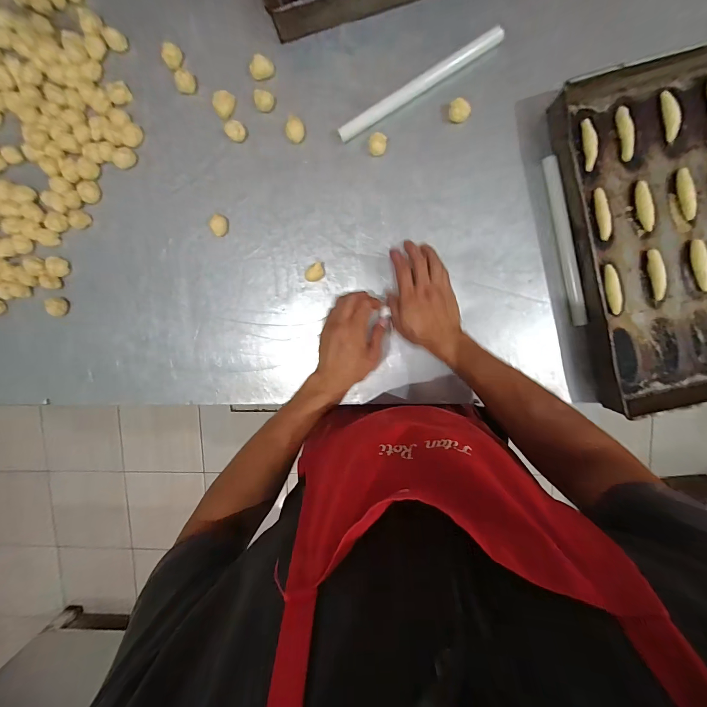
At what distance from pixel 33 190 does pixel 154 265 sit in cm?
26.4

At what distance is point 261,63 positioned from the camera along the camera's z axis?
0.52 meters

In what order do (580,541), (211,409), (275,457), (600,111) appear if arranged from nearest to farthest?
1. (580,541)
2. (275,457)
3. (600,111)
4. (211,409)

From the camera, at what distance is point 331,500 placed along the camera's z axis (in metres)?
0.27

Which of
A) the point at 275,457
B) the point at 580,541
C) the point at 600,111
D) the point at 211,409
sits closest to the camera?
the point at 580,541

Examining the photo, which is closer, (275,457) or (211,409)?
(275,457)

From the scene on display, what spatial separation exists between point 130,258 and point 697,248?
935 millimetres

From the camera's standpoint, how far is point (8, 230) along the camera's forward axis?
57.5cm

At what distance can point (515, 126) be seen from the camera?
51.1 cm

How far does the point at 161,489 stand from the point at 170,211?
1490mm

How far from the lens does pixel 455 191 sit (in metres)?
0.53

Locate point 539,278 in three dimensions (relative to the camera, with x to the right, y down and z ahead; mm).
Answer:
(310, -125, 535)

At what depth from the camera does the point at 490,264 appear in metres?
0.54

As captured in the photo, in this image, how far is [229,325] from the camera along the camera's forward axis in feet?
1.89

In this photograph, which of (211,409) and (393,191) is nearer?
(393,191)

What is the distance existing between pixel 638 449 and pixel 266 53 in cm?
184.9

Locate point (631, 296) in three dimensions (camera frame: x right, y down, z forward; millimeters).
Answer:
(455, -93, 525)

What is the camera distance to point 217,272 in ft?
1.87

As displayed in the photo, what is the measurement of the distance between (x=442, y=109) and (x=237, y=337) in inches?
19.84

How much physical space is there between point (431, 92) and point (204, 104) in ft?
1.23

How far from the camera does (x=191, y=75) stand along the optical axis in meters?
0.54

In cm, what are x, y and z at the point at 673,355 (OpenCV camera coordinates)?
(52.8, 0.3, 52.9)

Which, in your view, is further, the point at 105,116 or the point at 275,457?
the point at 105,116
